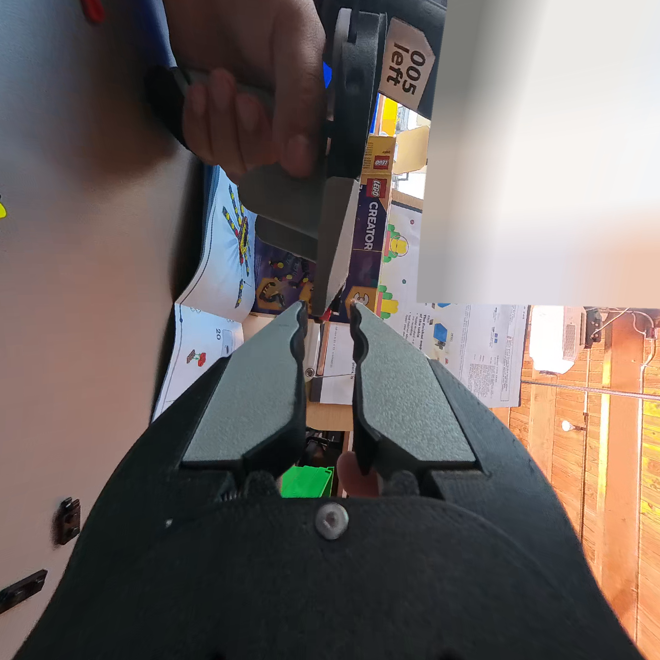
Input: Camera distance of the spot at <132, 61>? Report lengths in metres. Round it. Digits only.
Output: 0.15
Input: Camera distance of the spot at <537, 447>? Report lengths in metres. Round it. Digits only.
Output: 3.89
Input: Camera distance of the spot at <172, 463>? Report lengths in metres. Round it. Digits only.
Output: 0.06
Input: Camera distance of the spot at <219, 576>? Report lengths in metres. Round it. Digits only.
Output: 0.04
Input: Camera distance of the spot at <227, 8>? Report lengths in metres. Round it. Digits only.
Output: 0.13
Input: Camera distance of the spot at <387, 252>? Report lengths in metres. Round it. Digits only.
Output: 0.39
